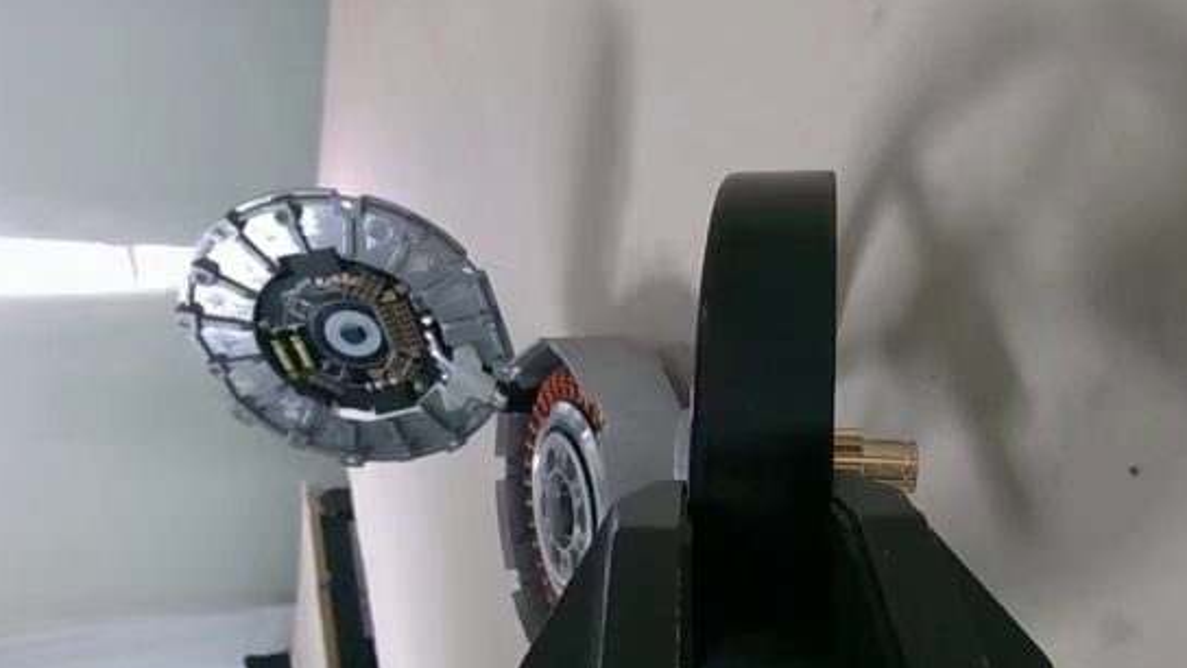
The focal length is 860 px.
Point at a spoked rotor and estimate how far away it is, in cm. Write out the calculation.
Pixel: (764, 520)
Endpoints: (693, 463), (832, 466)
Apparent span = √((832 - 693)² + (466 - 463)²) = 139 px
Physical span ≈ 1.4 cm
Depth = focal length · physical span / apparent span = 860 · 1.4 / 139 = 8.7 cm
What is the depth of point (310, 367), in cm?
25.1
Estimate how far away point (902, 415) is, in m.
0.153
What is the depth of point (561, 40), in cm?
28.4
